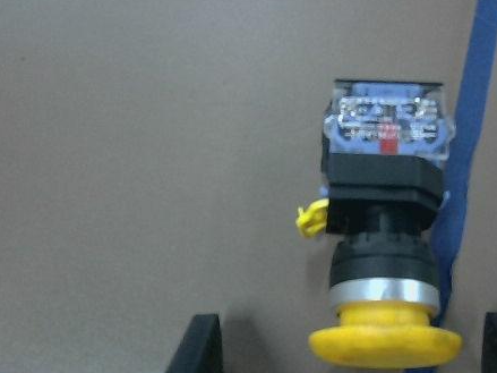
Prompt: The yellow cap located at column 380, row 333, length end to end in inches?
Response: 1.4

